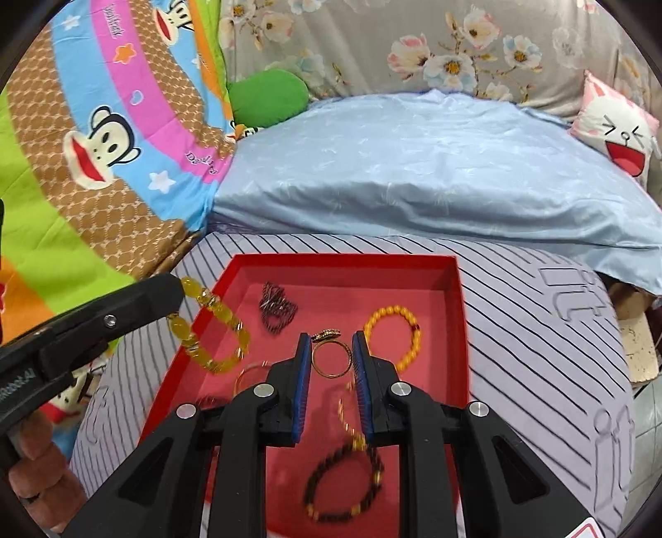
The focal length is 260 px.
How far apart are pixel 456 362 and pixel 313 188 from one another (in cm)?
33.3

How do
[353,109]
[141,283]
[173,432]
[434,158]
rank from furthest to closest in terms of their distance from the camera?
1. [353,109]
2. [434,158]
3. [141,283]
4. [173,432]

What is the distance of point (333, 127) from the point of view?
2.083ft

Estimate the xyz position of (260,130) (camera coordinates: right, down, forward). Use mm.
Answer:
(-268, -551, 819)

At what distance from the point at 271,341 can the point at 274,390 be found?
18.1 cm

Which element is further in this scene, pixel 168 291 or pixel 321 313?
pixel 321 313

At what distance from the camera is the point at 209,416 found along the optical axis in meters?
0.07

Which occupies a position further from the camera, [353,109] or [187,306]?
[353,109]

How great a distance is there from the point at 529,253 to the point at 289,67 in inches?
44.69

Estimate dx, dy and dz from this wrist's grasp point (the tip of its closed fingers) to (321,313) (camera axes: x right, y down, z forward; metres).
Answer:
(-0.013, 0.000, 0.131)

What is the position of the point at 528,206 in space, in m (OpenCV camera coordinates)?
(0.300, -0.110, 0.295)

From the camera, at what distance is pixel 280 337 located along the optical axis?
0.25 m

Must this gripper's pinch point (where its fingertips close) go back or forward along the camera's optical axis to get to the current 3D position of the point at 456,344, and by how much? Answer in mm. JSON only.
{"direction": "forward", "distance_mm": 50}

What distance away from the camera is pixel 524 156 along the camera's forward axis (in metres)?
0.38

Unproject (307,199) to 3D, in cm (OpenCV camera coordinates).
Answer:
(-4.2, -13.1, 41.3)

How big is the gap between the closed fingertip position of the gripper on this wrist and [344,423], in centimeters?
9.1

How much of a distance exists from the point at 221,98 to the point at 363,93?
1.895ft

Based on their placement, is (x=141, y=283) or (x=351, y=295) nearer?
(x=141, y=283)

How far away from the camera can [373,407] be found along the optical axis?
73 millimetres

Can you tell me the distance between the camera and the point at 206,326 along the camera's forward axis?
0.24 m

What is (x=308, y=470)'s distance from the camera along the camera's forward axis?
156 mm

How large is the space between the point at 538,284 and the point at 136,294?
1.128 feet

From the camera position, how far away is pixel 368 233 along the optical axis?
40.9 cm

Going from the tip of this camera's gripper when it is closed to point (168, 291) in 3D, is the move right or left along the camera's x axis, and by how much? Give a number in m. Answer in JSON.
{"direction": "left", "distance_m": 0.073}

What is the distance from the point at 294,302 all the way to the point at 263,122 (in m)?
0.86

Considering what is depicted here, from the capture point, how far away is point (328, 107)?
2.736ft

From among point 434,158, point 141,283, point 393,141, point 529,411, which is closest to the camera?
point 141,283
